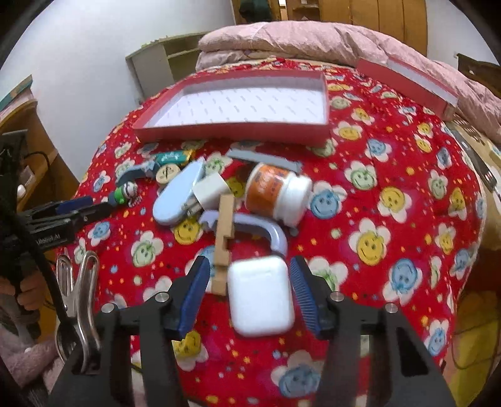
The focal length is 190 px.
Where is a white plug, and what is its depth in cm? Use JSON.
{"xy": [210, 190], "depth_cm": 15.9}
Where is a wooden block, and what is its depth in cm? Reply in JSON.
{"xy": [224, 231], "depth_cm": 14.1}
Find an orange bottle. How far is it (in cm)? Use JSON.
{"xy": [276, 193], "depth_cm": 13.3}
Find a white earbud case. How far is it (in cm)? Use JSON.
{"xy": [260, 294], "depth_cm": 11.3}
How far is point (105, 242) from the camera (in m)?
0.176
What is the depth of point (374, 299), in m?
0.109
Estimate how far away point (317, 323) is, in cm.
6.4
